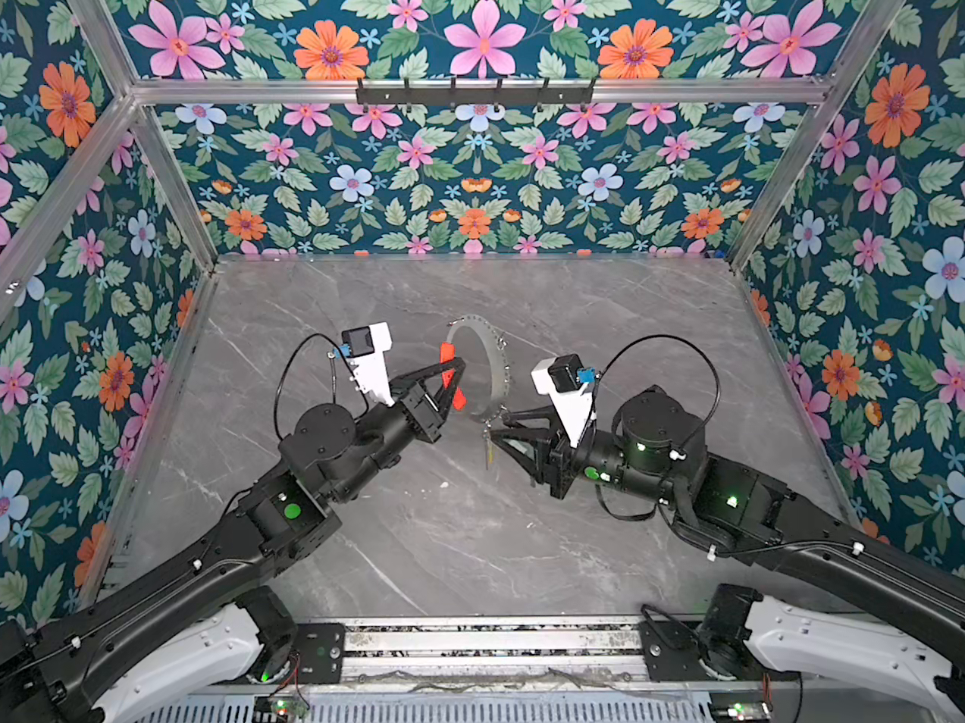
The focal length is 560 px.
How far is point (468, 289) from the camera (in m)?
1.18
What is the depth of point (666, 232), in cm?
122.5
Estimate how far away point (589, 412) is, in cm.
63.0
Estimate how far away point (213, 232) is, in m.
1.22
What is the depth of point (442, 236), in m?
1.22
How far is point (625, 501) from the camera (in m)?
0.89
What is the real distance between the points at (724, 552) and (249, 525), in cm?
44.0
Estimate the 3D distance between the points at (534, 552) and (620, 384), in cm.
35.1
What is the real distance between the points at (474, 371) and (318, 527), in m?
0.55
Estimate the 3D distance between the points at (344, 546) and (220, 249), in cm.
73.9
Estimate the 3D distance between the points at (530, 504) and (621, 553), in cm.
15.2
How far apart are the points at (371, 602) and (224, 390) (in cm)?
46.3
